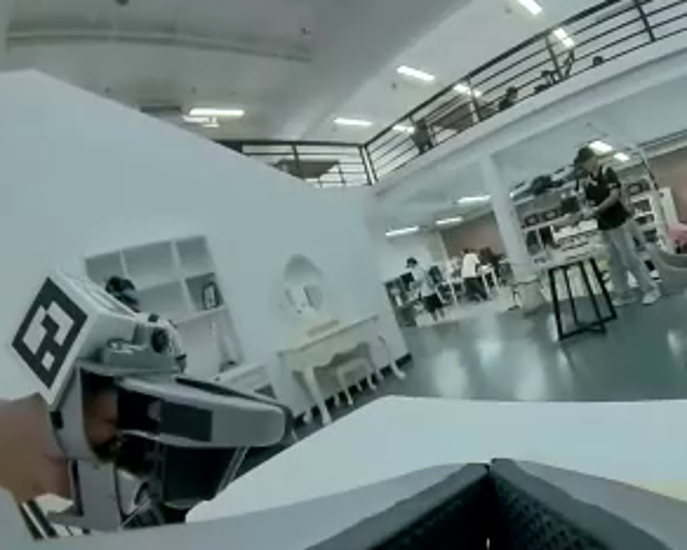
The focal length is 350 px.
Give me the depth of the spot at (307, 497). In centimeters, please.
around 62.6 cm
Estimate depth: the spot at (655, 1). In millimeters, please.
around 2539 mm
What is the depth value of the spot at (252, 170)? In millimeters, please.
around 3776 mm
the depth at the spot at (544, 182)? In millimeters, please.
around 4242 mm
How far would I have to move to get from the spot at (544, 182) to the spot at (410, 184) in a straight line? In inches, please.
around 91.7 in
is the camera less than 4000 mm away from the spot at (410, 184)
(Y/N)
N
